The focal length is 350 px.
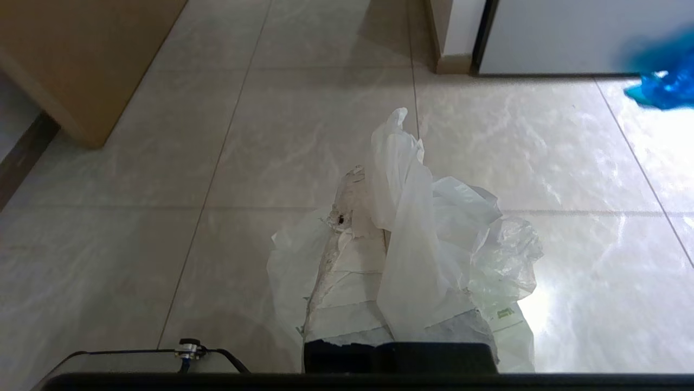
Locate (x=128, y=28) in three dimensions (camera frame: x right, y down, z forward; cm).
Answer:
(-77.1, -59.6, 122.1)

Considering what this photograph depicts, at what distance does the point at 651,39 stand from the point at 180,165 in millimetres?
1478

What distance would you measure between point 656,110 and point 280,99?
3.938 ft

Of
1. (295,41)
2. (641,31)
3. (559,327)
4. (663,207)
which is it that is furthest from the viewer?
(295,41)

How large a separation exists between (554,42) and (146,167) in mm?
1310

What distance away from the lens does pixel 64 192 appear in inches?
40.49

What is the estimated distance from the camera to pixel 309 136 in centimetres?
109.3

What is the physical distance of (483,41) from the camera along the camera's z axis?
3.572 feet

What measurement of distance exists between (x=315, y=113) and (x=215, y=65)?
0.489 m

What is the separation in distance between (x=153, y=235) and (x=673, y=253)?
129.8 cm

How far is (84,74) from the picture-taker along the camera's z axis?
3.407 feet

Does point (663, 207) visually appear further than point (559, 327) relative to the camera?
Yes

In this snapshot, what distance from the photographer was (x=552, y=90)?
1148 millimetres

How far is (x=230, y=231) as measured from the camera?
92.0cm

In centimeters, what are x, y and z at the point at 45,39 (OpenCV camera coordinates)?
(-79.7, -41.8, 91.9)

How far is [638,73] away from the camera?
1156mm

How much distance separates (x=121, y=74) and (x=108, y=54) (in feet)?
0.240

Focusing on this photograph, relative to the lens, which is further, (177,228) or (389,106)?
(389,106)

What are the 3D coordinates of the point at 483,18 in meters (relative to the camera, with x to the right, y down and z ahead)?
(0.410, -0.542, 1.050)

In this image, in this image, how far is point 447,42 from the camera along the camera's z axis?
1.135 meters

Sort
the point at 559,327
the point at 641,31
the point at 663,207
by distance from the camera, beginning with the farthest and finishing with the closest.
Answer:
the point at 641,31
the point at 663,207
the point at 559,327

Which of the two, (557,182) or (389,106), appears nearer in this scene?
(557,182)

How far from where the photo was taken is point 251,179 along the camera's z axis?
1.010m
